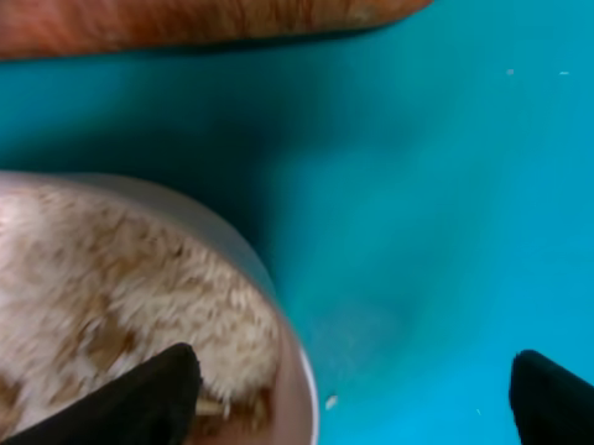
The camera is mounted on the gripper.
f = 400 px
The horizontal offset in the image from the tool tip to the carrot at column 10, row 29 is 7 cm to the left.
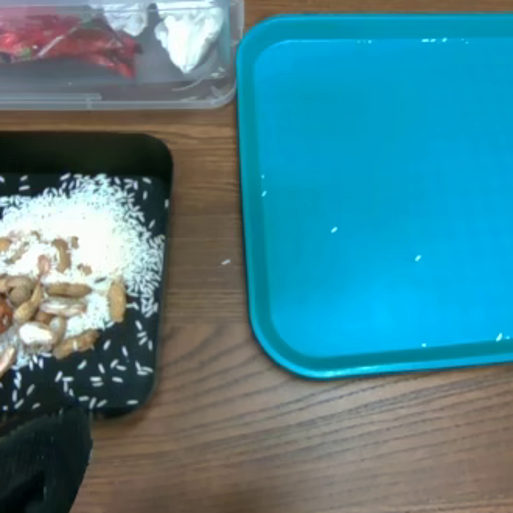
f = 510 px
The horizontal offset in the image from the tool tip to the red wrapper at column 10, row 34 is 21 cm to the left.
